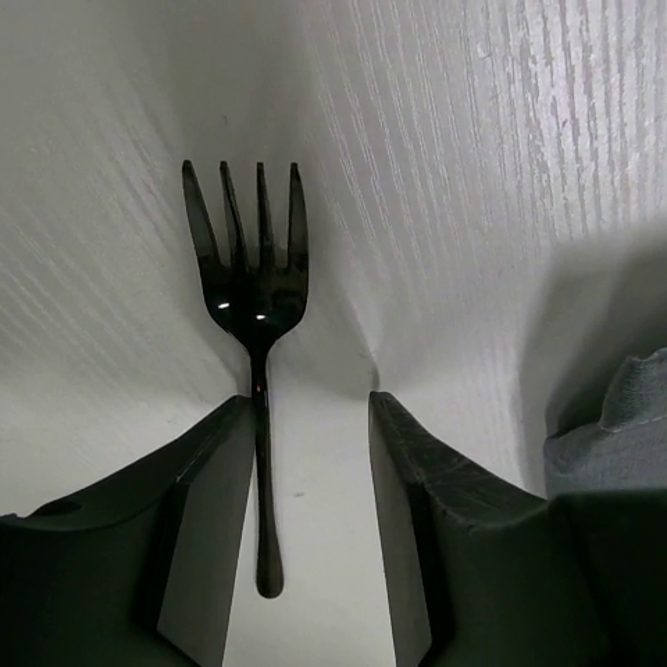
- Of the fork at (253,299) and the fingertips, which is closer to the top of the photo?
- The fork at (253,299)
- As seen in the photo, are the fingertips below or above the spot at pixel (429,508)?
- Above
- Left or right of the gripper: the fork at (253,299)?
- Left
